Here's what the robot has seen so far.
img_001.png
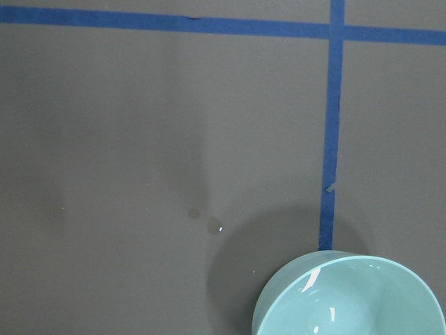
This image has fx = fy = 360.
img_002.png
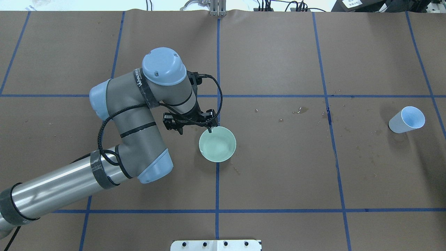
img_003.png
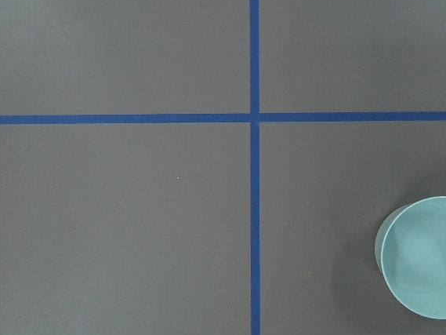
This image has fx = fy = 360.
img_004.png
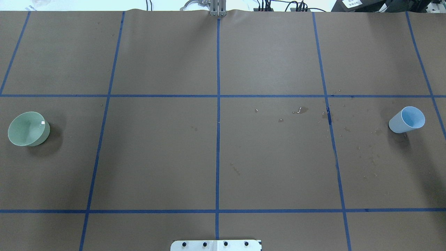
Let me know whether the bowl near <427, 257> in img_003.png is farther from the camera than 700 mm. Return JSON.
{"value": false}
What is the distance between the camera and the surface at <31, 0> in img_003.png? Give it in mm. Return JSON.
{"value_mm": 413}
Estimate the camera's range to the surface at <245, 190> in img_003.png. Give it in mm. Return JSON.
{"value_mm": 410}
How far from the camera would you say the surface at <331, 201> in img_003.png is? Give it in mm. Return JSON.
{"value_mm": 409}
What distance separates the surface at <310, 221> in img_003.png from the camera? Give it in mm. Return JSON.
{"value_mm": 409}
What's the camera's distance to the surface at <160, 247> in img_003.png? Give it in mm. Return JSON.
{"value_mm": 411}
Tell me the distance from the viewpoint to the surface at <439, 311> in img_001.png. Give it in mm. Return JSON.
{"value_mm": 214}
